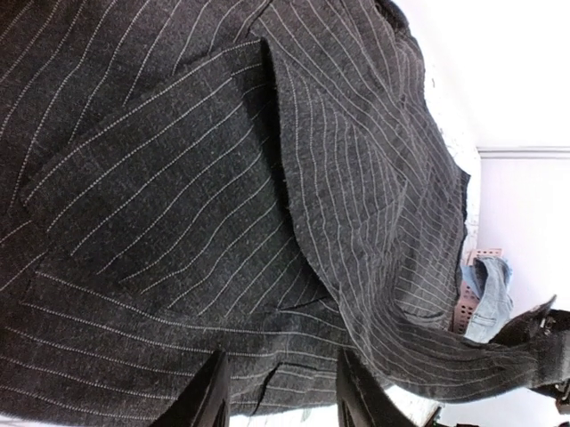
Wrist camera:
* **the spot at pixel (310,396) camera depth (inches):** 7.0
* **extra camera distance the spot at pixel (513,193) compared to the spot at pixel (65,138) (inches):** 24.7
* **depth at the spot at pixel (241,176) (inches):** 5.1
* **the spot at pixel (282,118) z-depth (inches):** 5.5
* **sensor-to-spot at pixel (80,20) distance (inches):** 2.9
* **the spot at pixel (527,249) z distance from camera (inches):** 25.8
